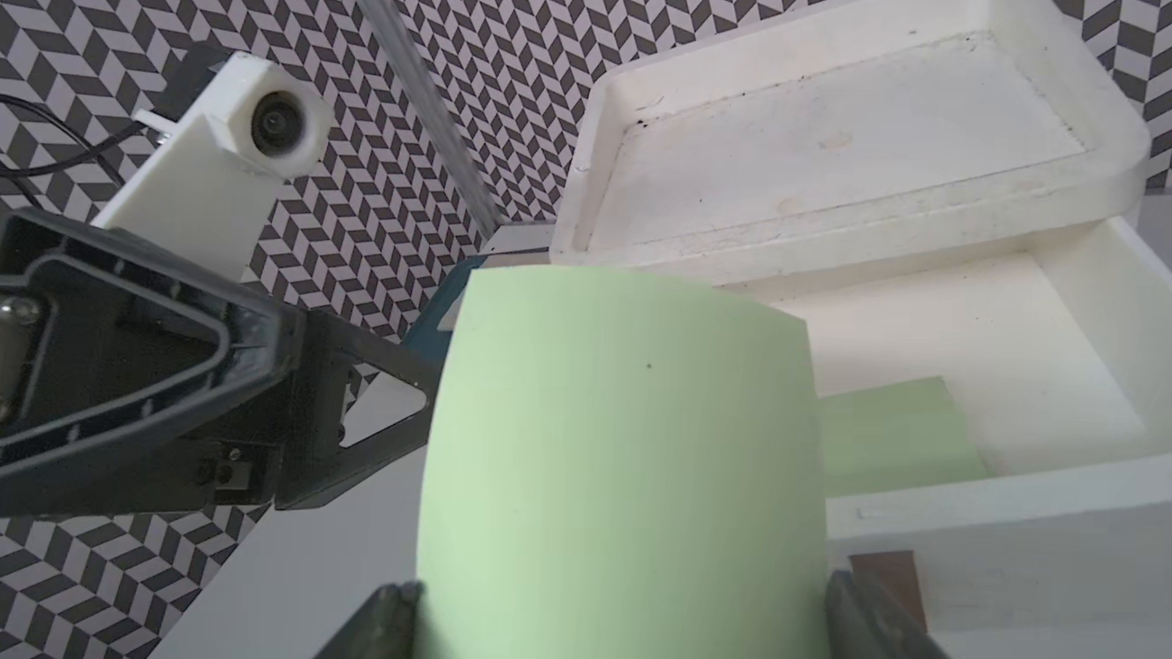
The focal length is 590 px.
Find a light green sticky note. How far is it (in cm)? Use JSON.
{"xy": [622, 515], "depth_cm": 8.9}
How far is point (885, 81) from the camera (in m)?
0.34
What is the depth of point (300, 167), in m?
0.22
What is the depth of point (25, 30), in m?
0.52
